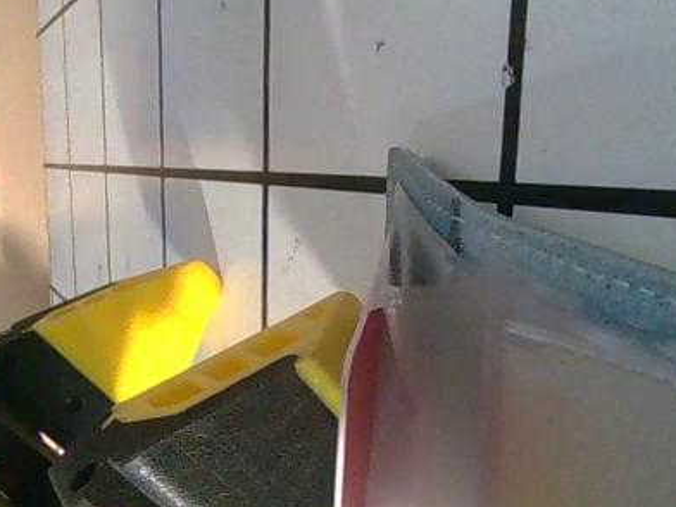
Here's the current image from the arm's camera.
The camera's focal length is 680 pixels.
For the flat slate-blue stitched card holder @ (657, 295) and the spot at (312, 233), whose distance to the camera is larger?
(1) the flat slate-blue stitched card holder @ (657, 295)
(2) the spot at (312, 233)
2
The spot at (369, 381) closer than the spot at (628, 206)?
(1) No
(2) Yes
1
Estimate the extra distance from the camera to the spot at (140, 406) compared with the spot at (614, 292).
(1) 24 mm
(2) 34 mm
1
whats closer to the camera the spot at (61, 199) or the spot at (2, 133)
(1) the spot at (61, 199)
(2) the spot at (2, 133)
1
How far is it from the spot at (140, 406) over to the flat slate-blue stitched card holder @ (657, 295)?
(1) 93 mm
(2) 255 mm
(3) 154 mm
1
